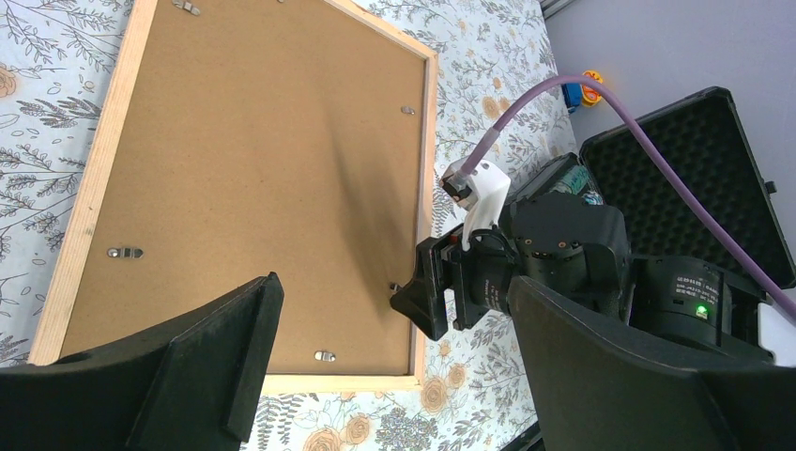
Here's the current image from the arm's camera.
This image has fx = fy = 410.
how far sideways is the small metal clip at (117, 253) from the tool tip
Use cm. About 22 cm left, I think.
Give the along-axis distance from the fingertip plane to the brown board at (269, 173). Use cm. The brown board at (269, 173) is 22 cm ahead.
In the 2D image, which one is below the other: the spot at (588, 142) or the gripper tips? The gripper tips appear below the spot at (588, 142) in the 2D image.
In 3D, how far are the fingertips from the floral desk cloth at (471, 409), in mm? That's about 419 mm.
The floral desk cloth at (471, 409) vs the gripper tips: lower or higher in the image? The floral desk cloth at (471, 409) is lower in the image.
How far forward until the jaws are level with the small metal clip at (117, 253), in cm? Still 10 cm.
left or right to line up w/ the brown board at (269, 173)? Left!
